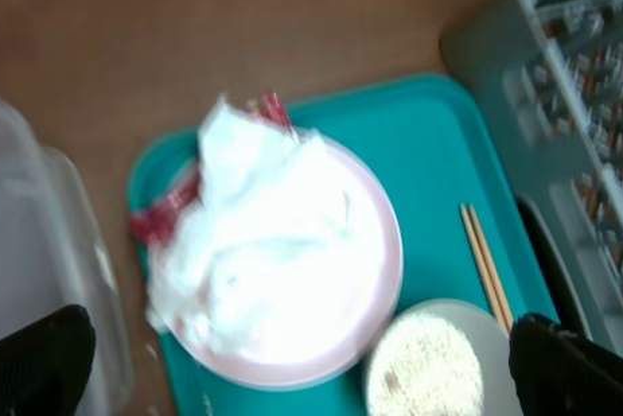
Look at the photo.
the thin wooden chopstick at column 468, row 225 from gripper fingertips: 0.312 metres
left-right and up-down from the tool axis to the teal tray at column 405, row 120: right 0.089 metres / down 0.054 metres
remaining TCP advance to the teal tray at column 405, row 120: 0.297 metres
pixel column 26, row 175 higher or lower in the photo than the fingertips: higher
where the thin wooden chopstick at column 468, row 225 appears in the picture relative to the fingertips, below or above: above
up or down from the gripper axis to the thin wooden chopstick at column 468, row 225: down
